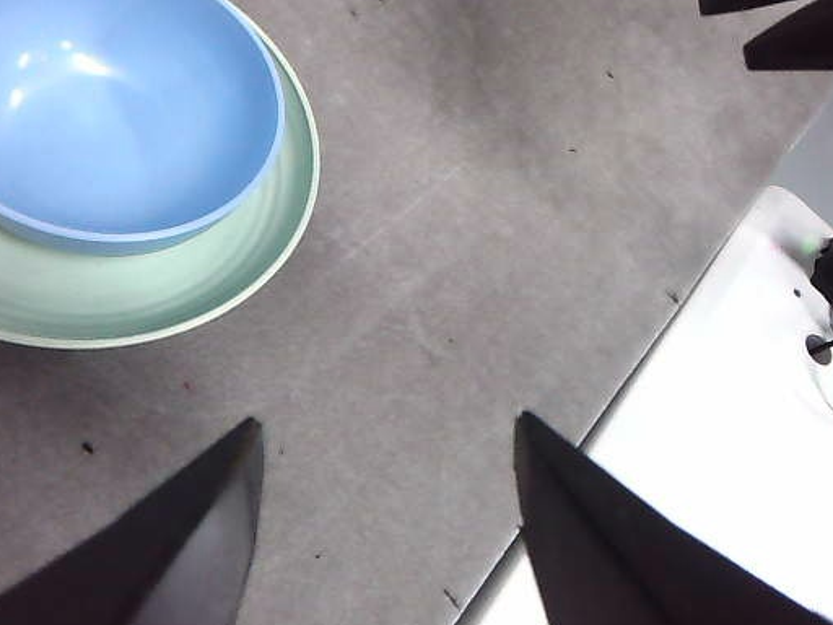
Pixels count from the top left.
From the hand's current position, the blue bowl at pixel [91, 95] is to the left.
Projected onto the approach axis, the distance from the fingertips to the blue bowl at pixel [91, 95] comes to 0.24 m.
